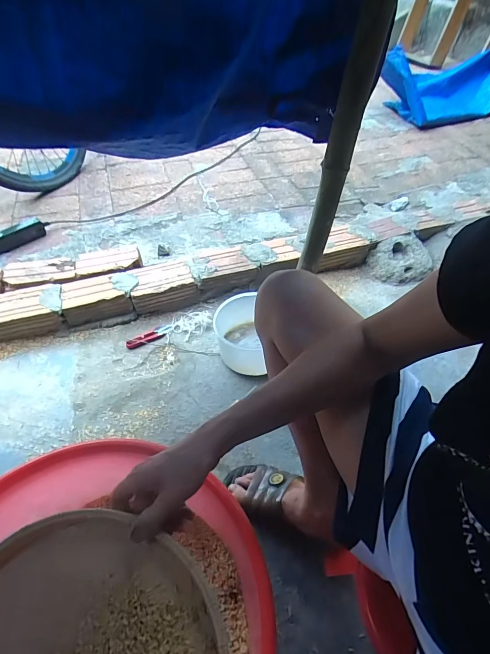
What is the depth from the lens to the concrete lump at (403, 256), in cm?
109.5
